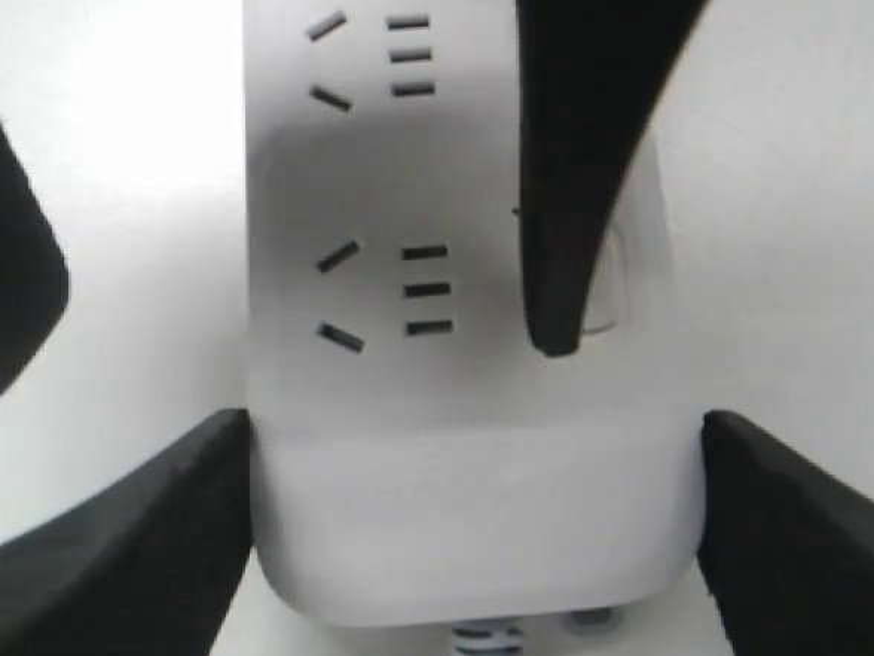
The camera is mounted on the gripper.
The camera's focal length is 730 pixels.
**Question:** Would shifting the power strip at (476, 482) a little to the left in the picture bring it closer to the switch at (613, 293) there?
**Answer:** No.

**Question:** Were the switch at (613, 293) exchanged with an item placed at the very middle of the picture, in which direction, left or right, would the switch at (613, 293) be carried?
**Answer:** Left.

